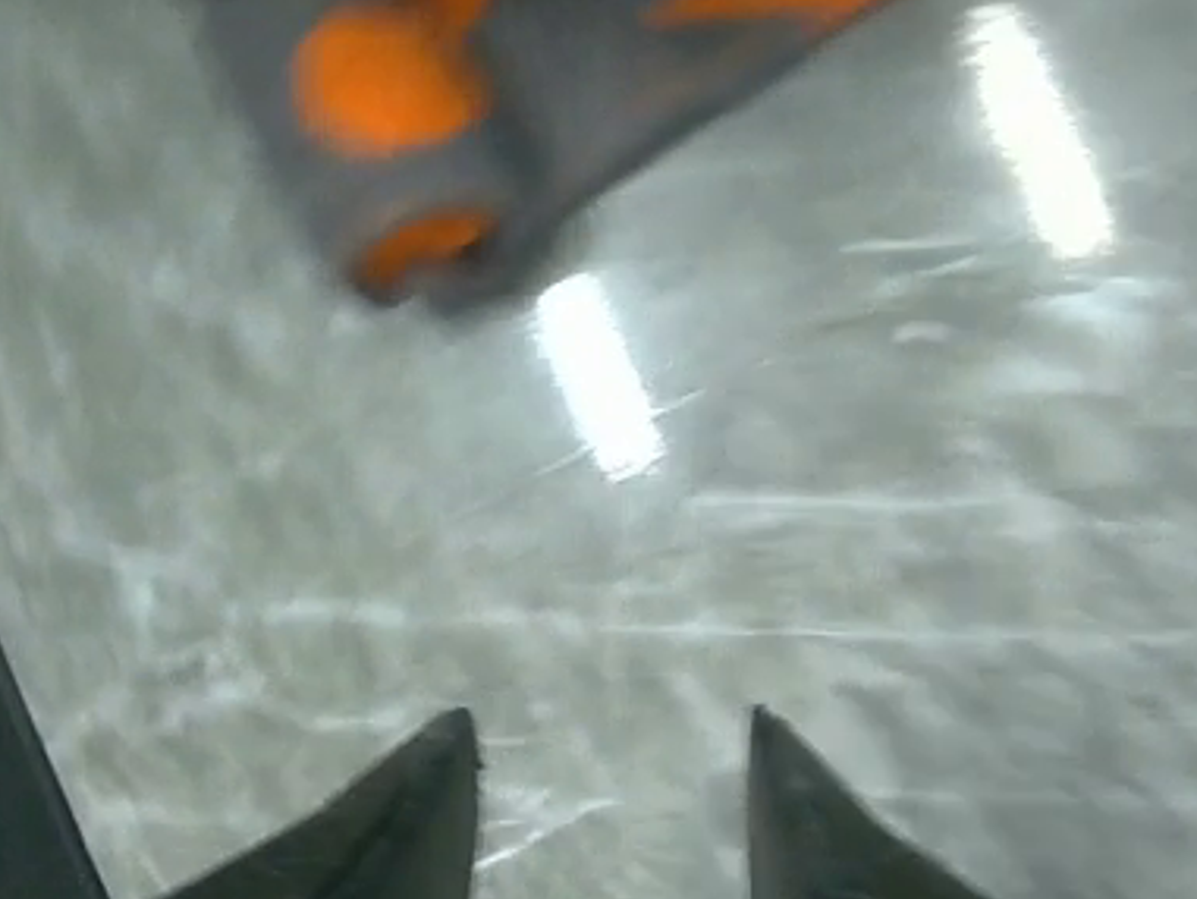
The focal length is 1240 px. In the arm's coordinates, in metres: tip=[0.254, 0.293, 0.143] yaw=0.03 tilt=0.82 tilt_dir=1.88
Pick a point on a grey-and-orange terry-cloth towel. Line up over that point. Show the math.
Grey-and-orange terry-cloth towel: at (460, 33)
Going straight down, the gripper lands at: (797, 622)
Error right in the image ≈ -0.075 m
Error up in the image ≈ 0.129 m
Image right, in the arm's axes = (cos(yaw), sin(yaw)) = (cos(0.03), sin(0.03)) = (1.000, 0.030)
Image up, in the arm's axes = (-sin(yaw), cos(yaw)) = (-0.030, 1.000)
Move = error right × image right + error up × image up = -0.075 × (1.000, 0.030) + 0.129 × (-0.030, 1.000) = (-0.079, 0.127) m
Goal = tip + move = (0.254, 0.293) + (-0.079, 0.127) = (0.175, 0.420) m
Distance to move = √((-0.079)² + 0.127²) = 0.150 m
Lined up before the move (within 0.02 m)? 0.150 ≥ 0.02, so no
